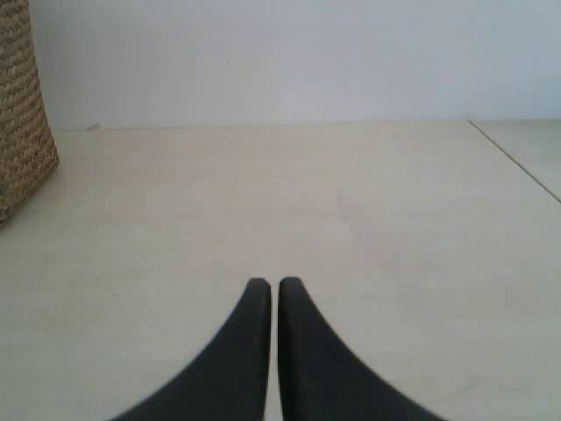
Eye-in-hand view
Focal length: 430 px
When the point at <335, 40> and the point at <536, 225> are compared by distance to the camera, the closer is the point at <536, 225>.
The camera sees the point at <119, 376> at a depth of 29.7 centimetres.
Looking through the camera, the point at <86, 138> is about 63.7 centimetres away.
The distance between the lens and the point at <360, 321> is 33.5 centimetres.
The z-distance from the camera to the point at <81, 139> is 63.4 centimetres.
